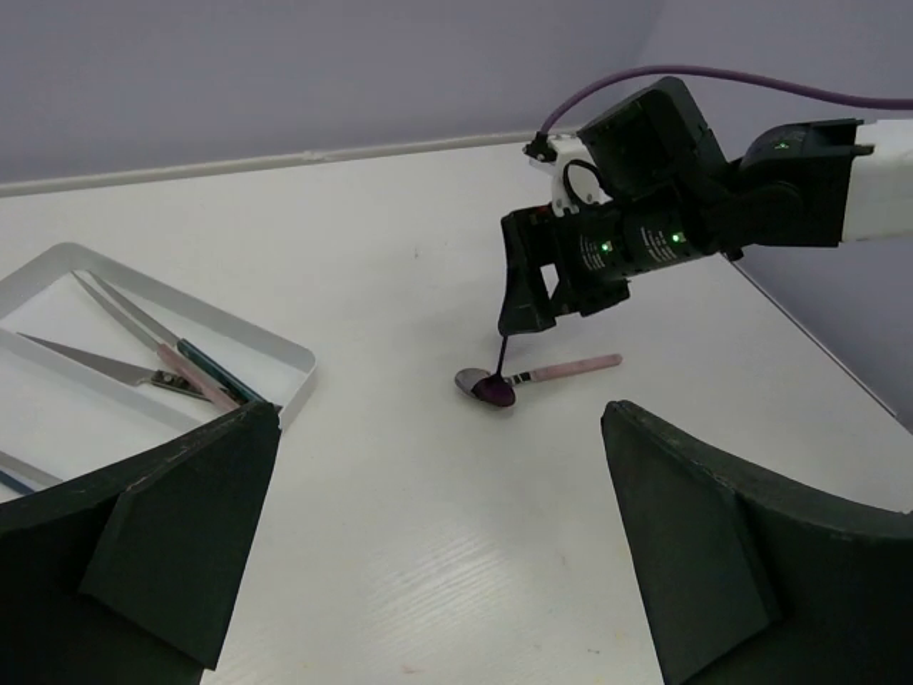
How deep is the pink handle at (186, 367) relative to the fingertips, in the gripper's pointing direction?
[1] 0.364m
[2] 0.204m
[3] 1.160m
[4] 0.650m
[2]

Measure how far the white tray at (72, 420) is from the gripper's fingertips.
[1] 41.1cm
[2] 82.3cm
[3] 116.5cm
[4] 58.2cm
[1]

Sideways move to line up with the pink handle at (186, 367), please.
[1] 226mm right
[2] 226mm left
[2]

